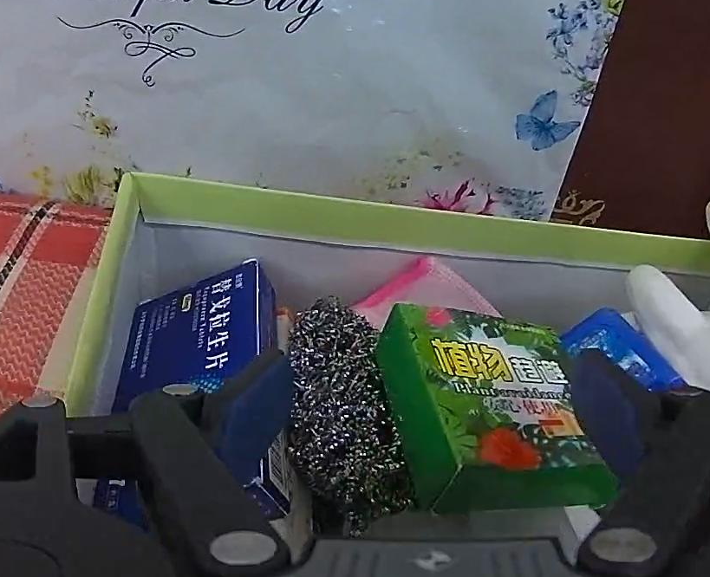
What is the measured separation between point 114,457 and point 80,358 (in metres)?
0.082

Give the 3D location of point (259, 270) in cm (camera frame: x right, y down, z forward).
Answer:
(-3.6, -0.6, 24.5)

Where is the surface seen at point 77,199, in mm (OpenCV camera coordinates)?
(-168, -48, 360)

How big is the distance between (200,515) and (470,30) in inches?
11.26

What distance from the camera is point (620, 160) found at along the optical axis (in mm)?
358

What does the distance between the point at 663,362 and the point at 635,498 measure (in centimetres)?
15.6

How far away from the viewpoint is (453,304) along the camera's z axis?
0.247 metres

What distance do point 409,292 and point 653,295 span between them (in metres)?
0.093

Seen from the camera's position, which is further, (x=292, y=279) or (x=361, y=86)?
(x=361, y=86)

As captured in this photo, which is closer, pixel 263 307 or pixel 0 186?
pixel 263 307

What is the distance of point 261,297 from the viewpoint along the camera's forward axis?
0.235 m

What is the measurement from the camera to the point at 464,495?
0.503 ft

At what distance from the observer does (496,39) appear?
11.95 inches

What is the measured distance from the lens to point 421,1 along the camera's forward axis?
29.0cm

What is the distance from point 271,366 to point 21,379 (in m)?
0.186

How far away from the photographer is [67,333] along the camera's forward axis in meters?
0.281

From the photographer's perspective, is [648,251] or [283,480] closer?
[283,480]

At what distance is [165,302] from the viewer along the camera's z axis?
249mm

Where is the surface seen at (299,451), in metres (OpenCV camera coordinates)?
(-0.017, 0.048, 0.187)

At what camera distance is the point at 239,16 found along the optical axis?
0.958 ft

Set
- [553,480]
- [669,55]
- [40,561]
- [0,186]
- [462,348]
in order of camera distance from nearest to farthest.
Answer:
[40,561]
[553,480]
[462,348]
[669,55]
[0,186]

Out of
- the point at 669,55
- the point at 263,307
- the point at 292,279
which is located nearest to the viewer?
the point at 263,307

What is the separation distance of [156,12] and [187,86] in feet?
0.141
